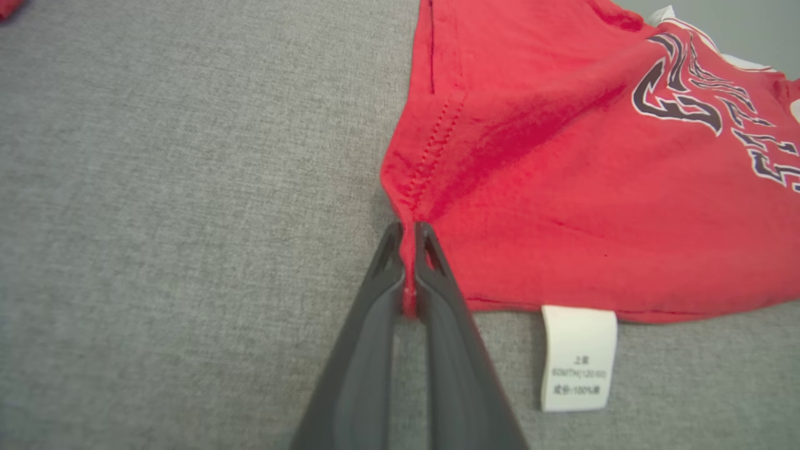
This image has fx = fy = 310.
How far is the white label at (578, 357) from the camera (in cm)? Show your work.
Real size ≈ 3.2 cm
Edge pixels: (578, 411), (579, 308)
Size in pixels = sqrt((579 - 578)^2 + (411 - 308)^2) = 103 px
Depth = focal length * real size / size in pixels = 310 * 3.2 / 103 = 9.6 cm
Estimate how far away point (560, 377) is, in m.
0.093
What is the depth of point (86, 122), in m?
0.103
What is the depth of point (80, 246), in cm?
8.5
